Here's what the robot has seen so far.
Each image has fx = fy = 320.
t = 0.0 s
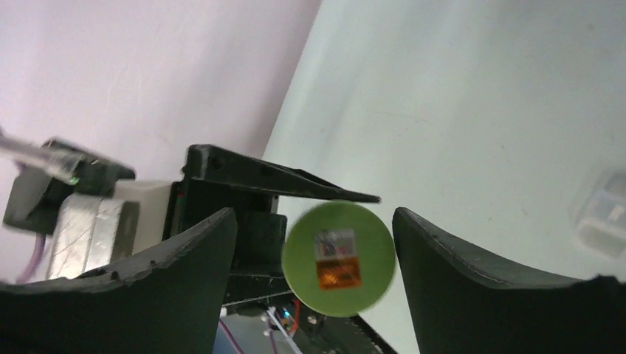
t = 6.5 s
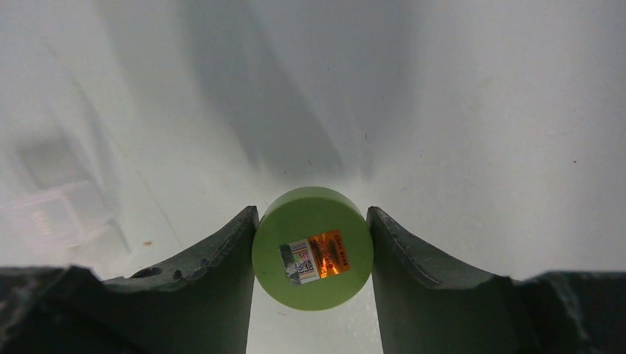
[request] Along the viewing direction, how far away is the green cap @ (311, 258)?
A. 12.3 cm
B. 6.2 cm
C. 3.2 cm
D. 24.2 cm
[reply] A
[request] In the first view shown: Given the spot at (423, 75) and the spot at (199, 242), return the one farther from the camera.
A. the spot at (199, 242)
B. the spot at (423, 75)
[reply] B
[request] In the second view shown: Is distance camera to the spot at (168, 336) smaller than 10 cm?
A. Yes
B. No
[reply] A
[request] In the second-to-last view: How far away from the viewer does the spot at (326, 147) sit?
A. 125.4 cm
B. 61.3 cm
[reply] B
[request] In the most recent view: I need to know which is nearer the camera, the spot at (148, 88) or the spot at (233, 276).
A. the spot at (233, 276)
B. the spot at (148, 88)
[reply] A
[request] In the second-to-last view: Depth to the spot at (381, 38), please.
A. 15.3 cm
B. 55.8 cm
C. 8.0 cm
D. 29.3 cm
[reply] B
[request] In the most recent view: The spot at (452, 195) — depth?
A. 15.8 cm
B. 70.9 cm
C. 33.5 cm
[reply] A
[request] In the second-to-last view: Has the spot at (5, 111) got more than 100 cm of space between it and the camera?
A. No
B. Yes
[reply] A
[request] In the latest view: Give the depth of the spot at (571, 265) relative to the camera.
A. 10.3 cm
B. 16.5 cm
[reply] B
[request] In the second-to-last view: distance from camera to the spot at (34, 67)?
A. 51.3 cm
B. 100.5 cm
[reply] A
